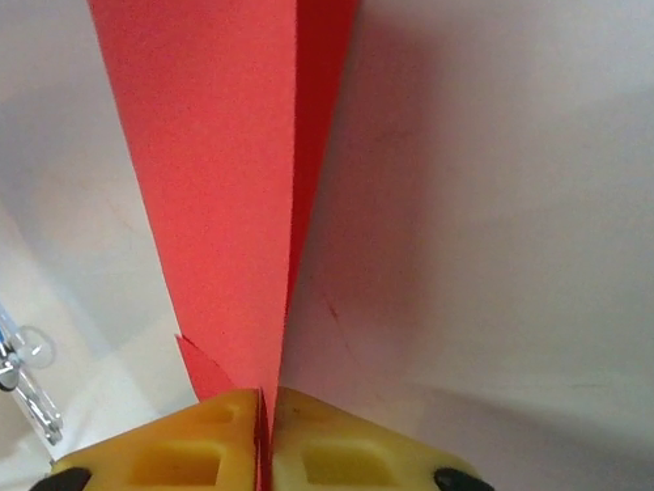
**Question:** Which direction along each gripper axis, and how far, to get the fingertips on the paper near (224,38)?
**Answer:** 7 millimeters left, 62 millimeters up, 26 millimeters forward

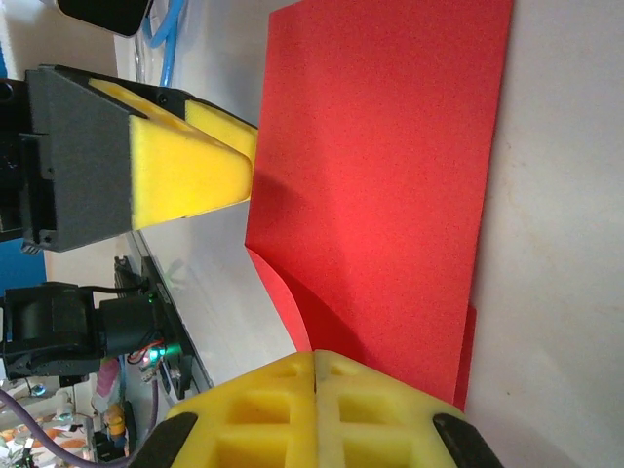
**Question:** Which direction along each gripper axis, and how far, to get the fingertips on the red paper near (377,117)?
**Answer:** 21 millimeters right, 49 millimeters up, 67 millimeters forward

